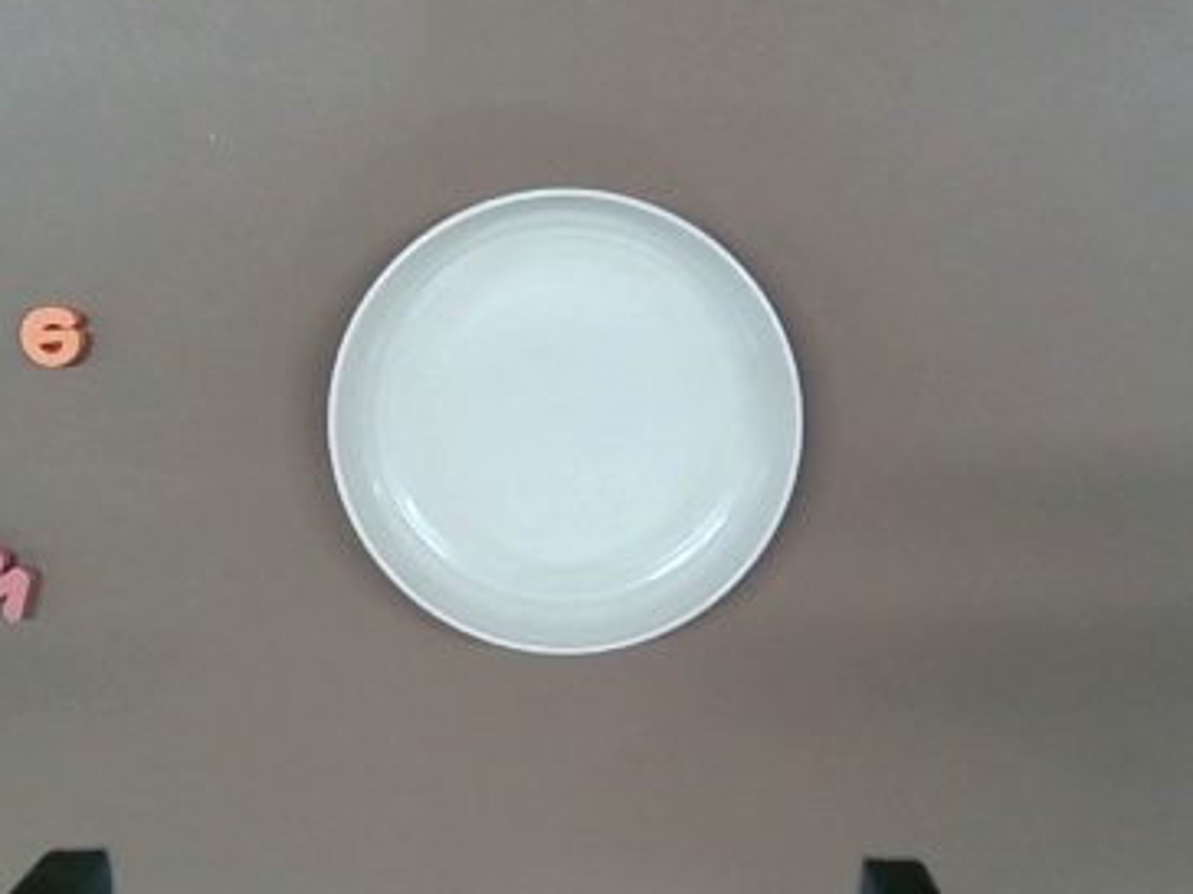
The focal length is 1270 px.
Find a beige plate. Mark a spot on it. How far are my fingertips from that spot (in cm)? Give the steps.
Where the fingertips would meet: at (498, 889), depth: about 16.4 cm
Beige plate: at (565, 420), depth: about 55.1 cm
Ahead = object depth - fingertip depth = 55.1 - 16.4 = 38.7 cm
Right of the fingertips: about 0.4 cm
Down from the fingertips: about -6.3 cm
Distance = sqrt(ahead^2 + right^2 + down^2) = sqrt(38.7^2 + 0.4^2 + (-6.3)^2) = 39.2 cm
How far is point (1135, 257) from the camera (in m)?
0.541
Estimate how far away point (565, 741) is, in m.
0.585
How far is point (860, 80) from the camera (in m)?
0.527
